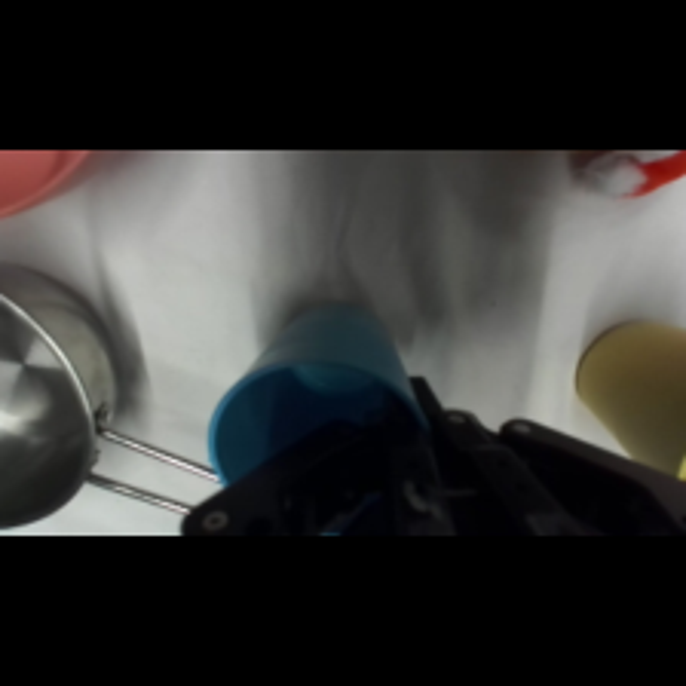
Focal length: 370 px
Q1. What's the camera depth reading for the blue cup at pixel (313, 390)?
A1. approx. 198 mm

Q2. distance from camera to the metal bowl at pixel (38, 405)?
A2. approx. 215 mm

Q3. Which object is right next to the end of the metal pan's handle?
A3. The blue cup is next to the end of the pan's handle.

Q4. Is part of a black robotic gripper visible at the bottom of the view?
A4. Yes, it is.

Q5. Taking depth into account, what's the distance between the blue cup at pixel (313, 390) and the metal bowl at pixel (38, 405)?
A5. approx. 163 mm

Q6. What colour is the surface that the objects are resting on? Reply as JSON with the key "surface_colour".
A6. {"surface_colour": "white"}

